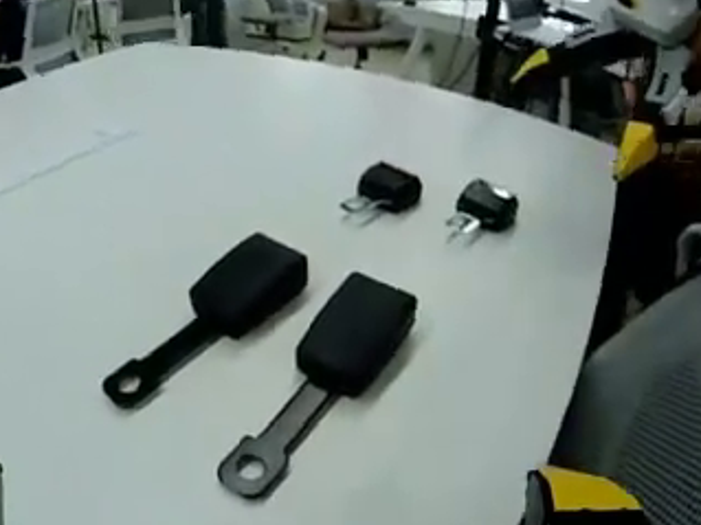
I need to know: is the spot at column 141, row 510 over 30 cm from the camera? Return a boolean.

false

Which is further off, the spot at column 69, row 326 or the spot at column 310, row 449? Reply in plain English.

The spot at column 69, row 326 is the farther one.

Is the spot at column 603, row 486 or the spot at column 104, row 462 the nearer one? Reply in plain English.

The spot at column 603, row 486 is nearer the lens.

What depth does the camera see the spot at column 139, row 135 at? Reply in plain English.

Looks like 54.1 cm.

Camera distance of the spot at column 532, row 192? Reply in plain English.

It's about 51.9 cm away.

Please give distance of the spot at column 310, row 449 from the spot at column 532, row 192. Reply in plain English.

roughly 41.3 cm

